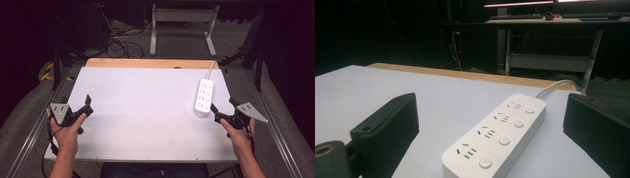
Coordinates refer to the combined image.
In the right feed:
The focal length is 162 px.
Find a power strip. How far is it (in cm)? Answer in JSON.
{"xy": [497, 137], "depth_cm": 21.9}
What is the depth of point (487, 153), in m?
0.195
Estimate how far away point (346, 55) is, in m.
1.176
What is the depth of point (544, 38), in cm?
192.1
